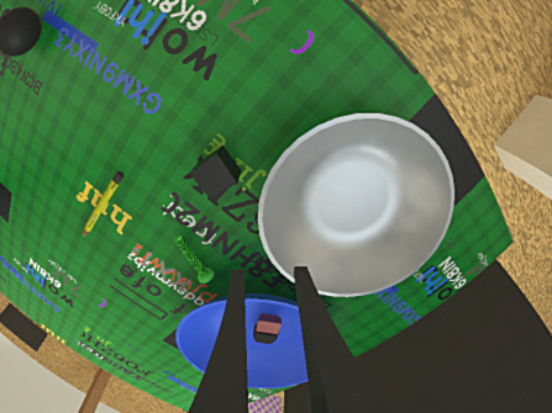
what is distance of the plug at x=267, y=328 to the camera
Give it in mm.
Approx. 255 millimeters
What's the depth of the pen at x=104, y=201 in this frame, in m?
Approx. 0.206 meters
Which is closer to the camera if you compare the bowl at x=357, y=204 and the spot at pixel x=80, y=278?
The bowl at x=357, y=204
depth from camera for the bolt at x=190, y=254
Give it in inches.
Approx. 8.8 inches
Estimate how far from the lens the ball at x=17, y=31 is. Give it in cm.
Approx. 11.0 centimeters
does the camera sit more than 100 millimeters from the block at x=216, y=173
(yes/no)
Yes
